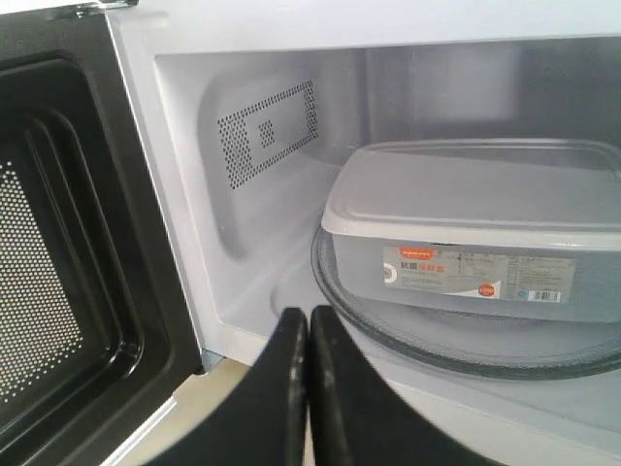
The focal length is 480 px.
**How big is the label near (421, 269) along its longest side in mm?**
Around 99 millimetres, longest side.

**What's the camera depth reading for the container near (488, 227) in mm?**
Close to 262 millimetres.

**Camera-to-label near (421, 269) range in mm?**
Estimated at 270 millimetres.

